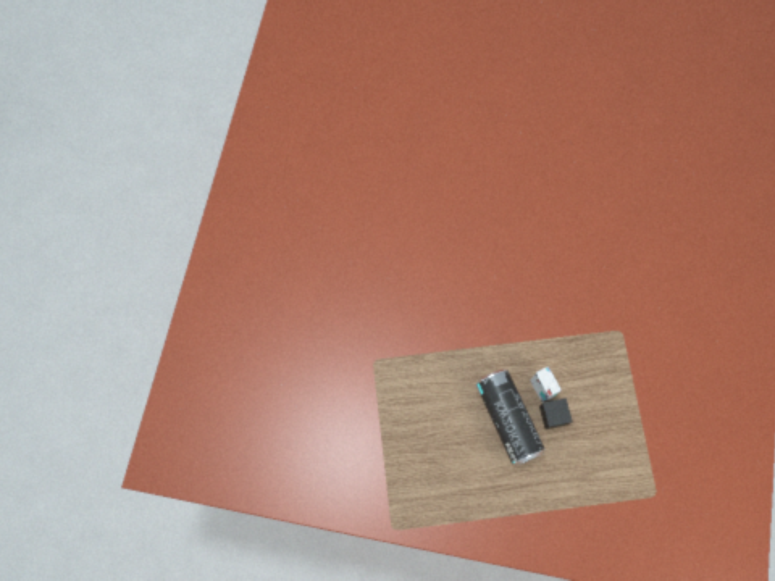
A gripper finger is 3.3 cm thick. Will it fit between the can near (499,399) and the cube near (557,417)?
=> No
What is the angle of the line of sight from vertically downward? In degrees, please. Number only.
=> 18
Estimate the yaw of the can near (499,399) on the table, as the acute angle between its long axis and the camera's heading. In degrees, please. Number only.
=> 19
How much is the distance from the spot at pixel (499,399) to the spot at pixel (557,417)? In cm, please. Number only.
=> 9.0
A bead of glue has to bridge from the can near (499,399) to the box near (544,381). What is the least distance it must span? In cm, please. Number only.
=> 2.9
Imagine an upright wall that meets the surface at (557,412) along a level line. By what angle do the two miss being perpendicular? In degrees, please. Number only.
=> 0
